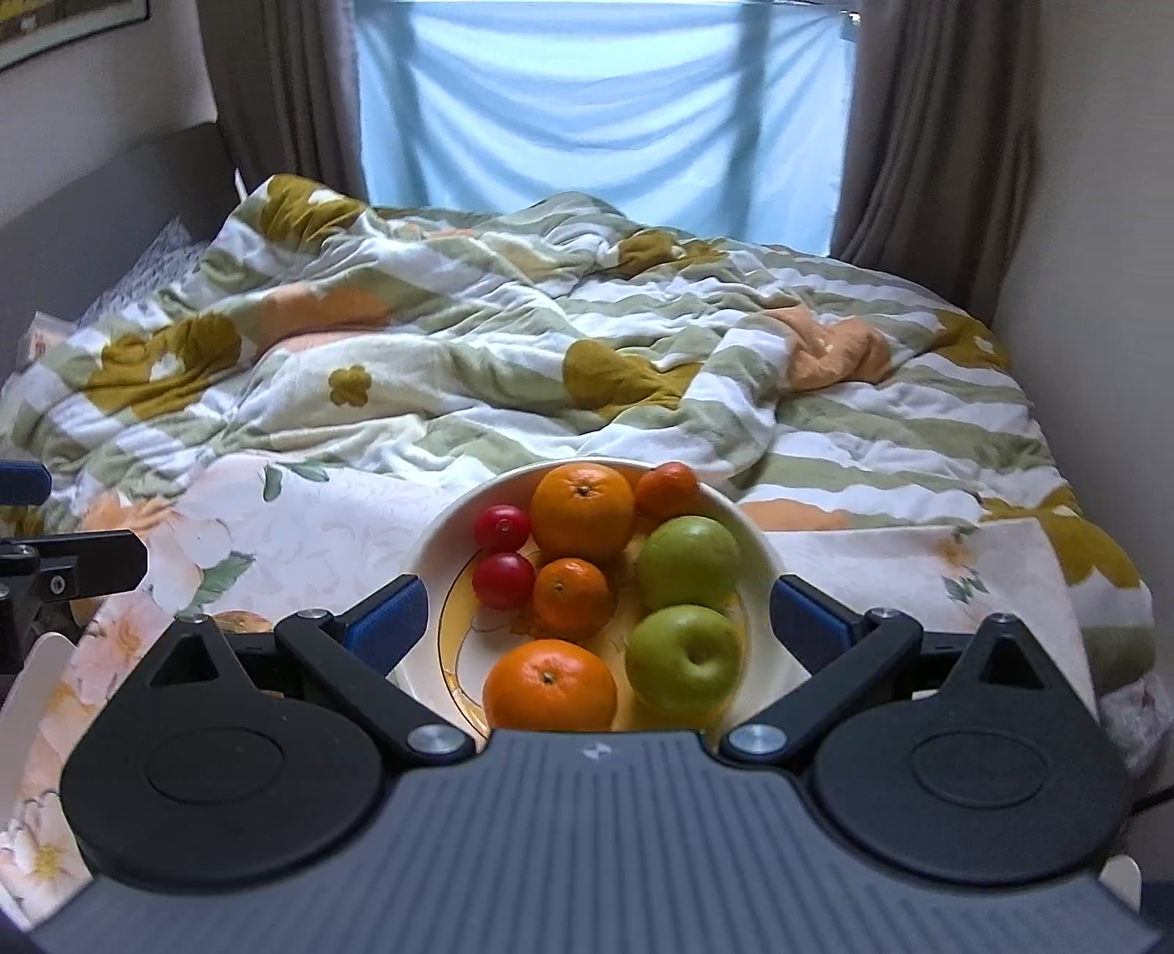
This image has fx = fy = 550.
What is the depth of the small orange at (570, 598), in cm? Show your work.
Physical span: about 4.1 cm
Endpoints: (534, 590), (614, 609)
Span in pixels = sqrt((614 - 534)^2 + (609 - 590)^2) = 82 px
Distance from the camera = focal length * physical span / span in pixels = 550 * 4.1 / 82 = 27.5 cm
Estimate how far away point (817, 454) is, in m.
0.663
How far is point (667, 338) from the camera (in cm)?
82.3
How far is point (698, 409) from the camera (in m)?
0.597
